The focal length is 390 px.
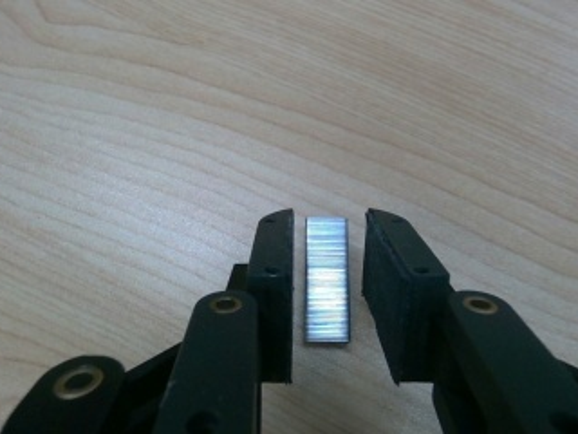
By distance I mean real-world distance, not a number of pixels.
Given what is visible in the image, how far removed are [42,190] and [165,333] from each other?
0.214ft

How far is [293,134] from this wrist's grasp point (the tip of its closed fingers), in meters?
0.044

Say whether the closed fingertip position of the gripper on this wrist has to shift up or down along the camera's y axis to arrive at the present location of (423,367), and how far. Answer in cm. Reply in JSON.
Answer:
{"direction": "down", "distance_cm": 2.1}

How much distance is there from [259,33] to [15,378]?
140 mm

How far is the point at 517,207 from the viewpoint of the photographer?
0.404 ft

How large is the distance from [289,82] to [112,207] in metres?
0.075

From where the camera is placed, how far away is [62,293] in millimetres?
118

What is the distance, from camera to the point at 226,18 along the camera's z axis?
0.155m

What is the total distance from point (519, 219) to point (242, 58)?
111 mm

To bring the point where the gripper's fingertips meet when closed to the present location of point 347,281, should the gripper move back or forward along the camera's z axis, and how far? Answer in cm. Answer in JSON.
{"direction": "back", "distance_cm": 1.8}

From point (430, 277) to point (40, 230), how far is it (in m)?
0.119

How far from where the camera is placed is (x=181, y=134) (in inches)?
5.38

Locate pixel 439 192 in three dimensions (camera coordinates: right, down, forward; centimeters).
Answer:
(4.9, -0.8, 12.6)

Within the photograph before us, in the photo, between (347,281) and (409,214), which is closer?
(347,281)

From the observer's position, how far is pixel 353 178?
0.128m

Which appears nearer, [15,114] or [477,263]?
[477,263]

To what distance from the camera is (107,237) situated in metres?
0.124

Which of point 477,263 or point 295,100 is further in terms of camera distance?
point 295,100

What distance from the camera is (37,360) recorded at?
11.2cm

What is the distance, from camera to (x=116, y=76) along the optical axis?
14.7cm

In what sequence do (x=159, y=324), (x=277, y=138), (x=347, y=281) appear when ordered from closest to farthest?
(x=347, y=281), (x=159, y=324), (x=277, y=138)

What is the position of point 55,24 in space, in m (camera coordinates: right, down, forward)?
(-0.093, -0.077, 0.157)

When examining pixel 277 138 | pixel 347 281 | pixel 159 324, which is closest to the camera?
pixel 347 281

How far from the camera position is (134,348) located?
11.2 centimetres

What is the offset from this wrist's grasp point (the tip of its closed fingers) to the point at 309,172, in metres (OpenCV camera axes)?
(-0.004, -0.023, 0.018)

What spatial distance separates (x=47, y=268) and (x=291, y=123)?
3.57 inches

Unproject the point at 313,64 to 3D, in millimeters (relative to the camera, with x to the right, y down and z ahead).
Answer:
(9, -57, 146)
